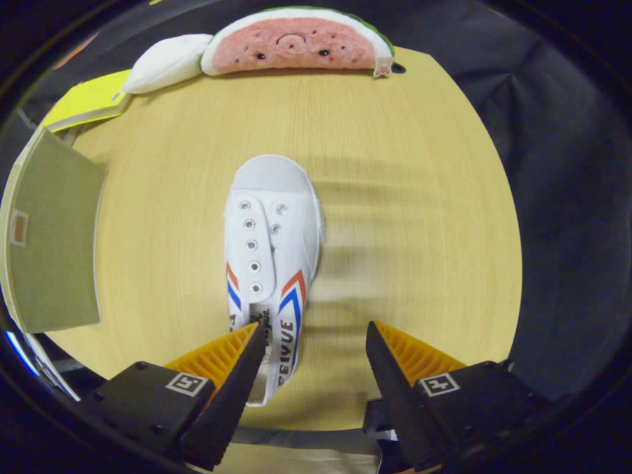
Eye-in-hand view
Input: Assess if the white shoe located at (272, 251) is at a larger distance from the camera than the point at (190, 384). Yes or no?
Output: Yes
Input: Assess if the point at (133, 300) is at a larger distance from the camera than the point at (166, 144). Yes or no?
Output: No
Input: Assess if the point at (312, 96) is at a larger distance from the camera than the point at (351, 319). Yes or no?
Output: Yes
